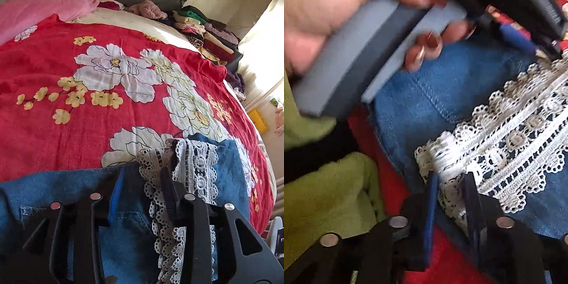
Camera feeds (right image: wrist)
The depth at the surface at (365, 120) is 20.4 centimeters.
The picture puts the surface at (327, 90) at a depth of 11.6 centimeters.
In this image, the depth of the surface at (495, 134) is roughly 14.8 centimeters.
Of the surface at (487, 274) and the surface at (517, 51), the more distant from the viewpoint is the surface at (517, 51).
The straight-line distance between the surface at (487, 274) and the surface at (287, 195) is 12.8 centimeters.
